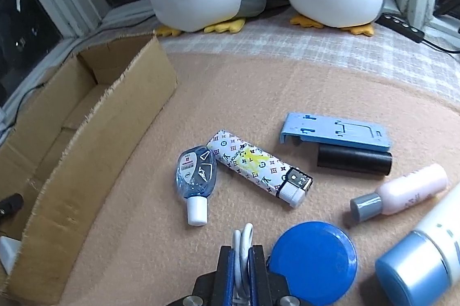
Operator: If a caption for this image read 'the black cylinder seen at (354, 162) is on the right, the patterned lighter is on the left', would the caption contain an error?
Robot: no
Operator: If a lamp at the camera lit two equally pale objects, which would get more light, the sunscreen bottle seen at (448, 239) or the sanitizer bottle seen at (195, 182)?
Robot: the sunscreen bottle
Operator: Would shifting the sanitizer bottle seen at (195, 182) to the right, in the camera's view, reduce its clearance from the pink bottle seen at (403, 194)?
Robot: yes
Operator: Is it wrong to say the patterned lighter isn't to the right of the pink bottle seen at (403, 194)?
Robot: no
Operator: If you spun the picture half a turn, which of the patterned lighter or the sunscreen bottle seen at (448, 239) would sit higher in the frame?
Robot: the sunscreen bottle
Operator: When the blue round lid and the sunscreen bottle seen at (448, 239) are slid together sideways, which edge of the sunscreen bottle seen at (448, 239) makes contact, left or right?
Robot: left
